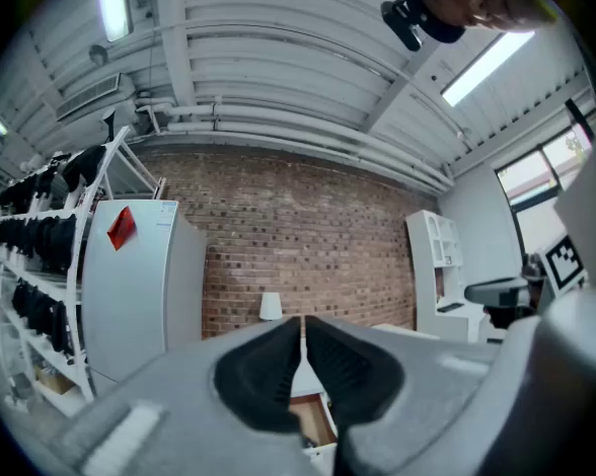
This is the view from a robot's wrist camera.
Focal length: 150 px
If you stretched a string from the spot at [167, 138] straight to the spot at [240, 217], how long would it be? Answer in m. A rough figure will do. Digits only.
1.3
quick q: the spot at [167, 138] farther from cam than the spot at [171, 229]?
Yes.
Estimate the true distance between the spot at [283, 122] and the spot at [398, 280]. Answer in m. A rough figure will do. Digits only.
2.0
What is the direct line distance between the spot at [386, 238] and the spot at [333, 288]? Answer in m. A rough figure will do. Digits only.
0.8
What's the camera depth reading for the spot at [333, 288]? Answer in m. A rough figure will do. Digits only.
1.2
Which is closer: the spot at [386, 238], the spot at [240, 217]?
spot at [240, 217]
